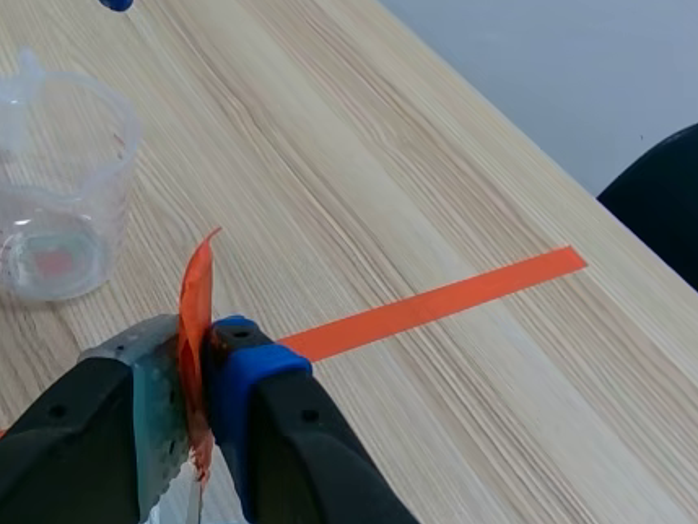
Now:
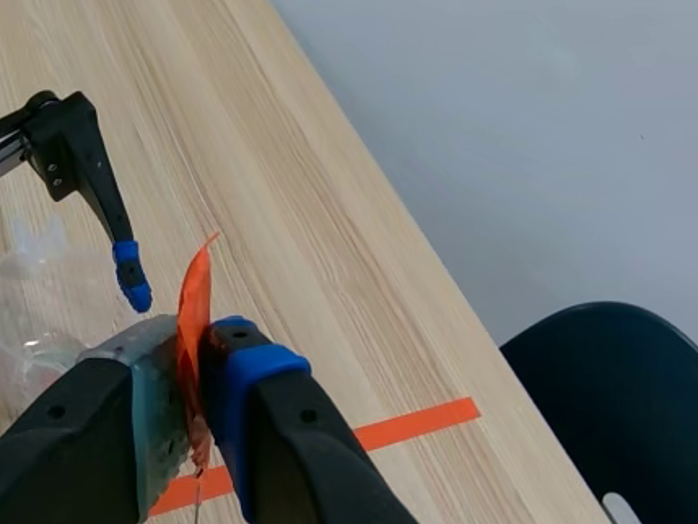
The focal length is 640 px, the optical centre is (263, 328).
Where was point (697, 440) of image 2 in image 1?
out of view
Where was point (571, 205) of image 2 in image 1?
[630, 80]
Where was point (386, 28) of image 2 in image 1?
out of view
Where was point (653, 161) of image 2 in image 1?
out of view
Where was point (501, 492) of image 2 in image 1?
[634, 345]
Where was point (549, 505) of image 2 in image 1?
[697, 356]
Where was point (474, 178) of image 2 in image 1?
[514, 68]
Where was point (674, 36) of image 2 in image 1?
out of view
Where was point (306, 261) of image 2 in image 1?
[343, 122]
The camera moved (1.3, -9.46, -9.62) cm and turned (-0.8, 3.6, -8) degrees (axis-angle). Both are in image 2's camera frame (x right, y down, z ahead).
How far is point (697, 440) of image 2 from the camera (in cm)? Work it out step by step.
Match in image 1: out of view, so can't triangulate
Estimated depth ≈ 54.6 cm
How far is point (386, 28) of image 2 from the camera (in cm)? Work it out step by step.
Match in image 1: out of view, so can't triangulate
Estimated depth ≈ 86.5 cm
